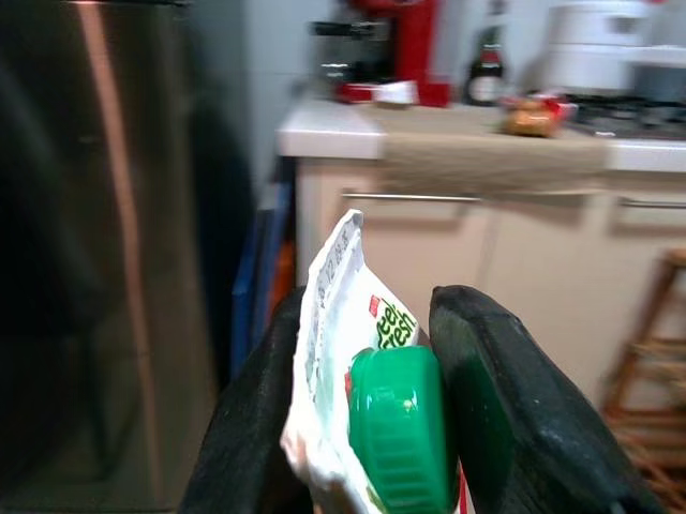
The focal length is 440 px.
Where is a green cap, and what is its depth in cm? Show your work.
Location: (364, 397)
Endpoints: (349, 429), (445, 429)
Span in the image = 445 − 349 = 96 px
Physical span ≈ 1.6 cm
Distance from the camera = focal length × physical span ÷ span in the image = 440 × 1.6 ÷ 96 = 7.3 cm
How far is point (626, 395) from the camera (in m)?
0.826
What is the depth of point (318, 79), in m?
1.020
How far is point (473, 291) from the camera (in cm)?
8.3
